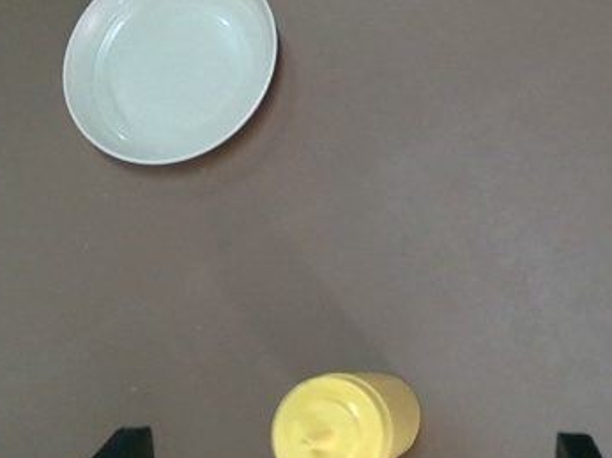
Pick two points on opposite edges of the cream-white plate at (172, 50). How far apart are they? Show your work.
Actual size ≈ 19.5 cm
Edges: (66, 60), (275, 60)
Size in pixels = 275 − 66 = 209 px
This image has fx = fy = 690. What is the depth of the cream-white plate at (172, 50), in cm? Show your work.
Distance from the camera = focal length × actual size / size in pixels = 690 × 19.5 / 209 = 64.4 cm
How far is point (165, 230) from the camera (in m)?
0.58
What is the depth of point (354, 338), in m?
0.54
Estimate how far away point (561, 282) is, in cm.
52.9
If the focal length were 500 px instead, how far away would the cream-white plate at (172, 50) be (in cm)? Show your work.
Distance from the camera = focal length × actual size / size in pixels = 500 × 19.5 / 209 = 46.7 cm
